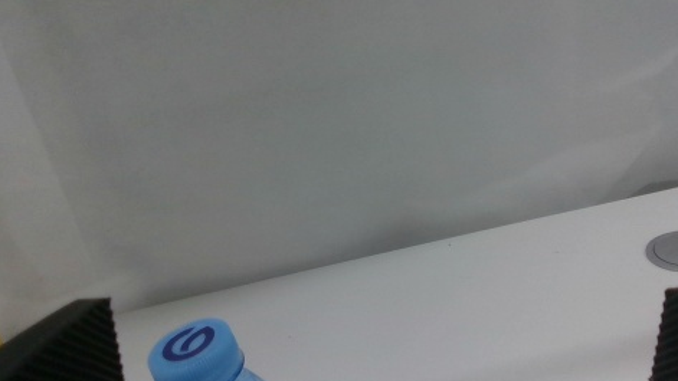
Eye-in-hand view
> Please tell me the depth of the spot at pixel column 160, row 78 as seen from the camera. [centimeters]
54.0 cm.
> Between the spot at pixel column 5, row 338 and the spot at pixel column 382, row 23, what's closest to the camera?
The spot at pixel column 382, row 23.
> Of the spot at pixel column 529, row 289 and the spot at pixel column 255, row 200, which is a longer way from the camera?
The spot at pixel column 255, row 200.
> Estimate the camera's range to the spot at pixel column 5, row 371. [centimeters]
9.2 cm.
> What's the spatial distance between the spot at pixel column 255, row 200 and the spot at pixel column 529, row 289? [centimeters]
24.9 cm.
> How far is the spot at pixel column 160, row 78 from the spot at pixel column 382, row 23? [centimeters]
18.8 cm.
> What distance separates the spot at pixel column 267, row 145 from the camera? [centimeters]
56.6 cm.
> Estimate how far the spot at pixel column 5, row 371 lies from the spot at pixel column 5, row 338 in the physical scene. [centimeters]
61.9 cm.
